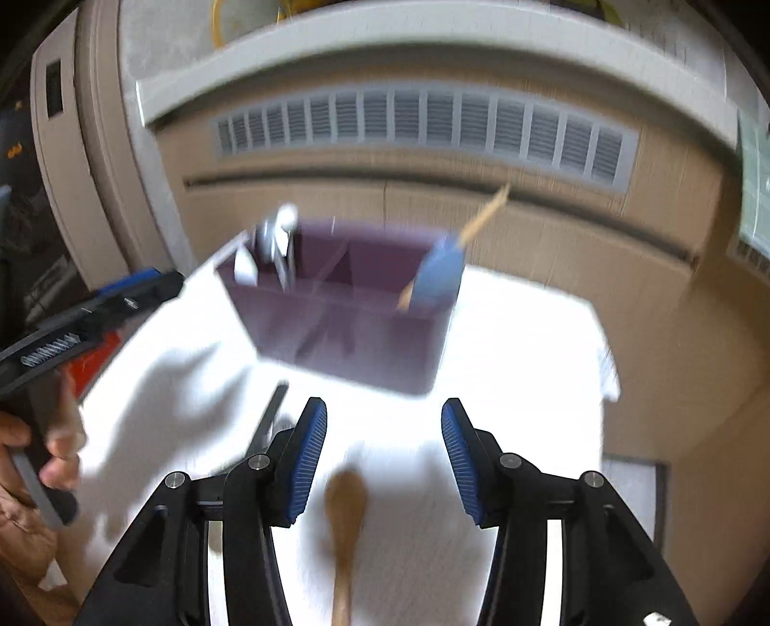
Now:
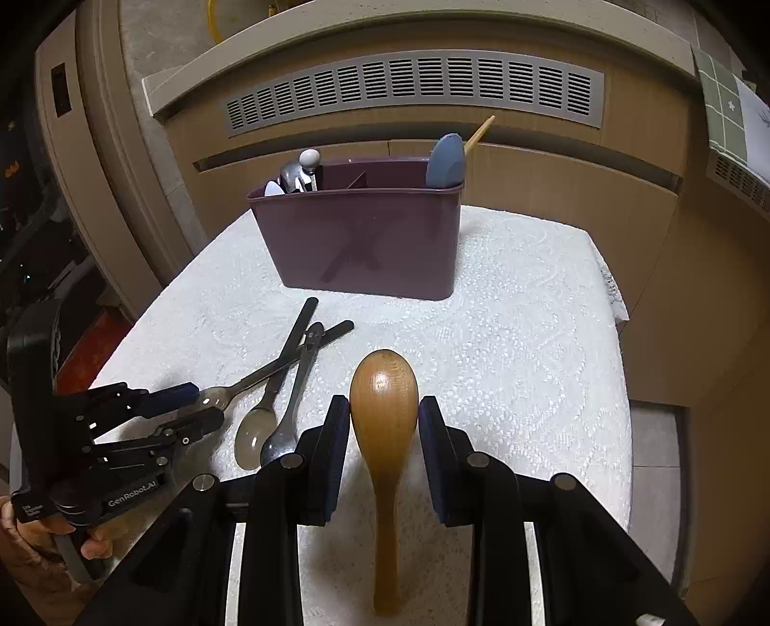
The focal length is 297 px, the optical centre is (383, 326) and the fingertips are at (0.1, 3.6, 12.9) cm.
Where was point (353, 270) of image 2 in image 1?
[330, 350]
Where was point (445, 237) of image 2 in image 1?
[430, 342]
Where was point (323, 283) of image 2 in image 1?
[298, 359]
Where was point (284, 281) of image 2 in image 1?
[256, 348]
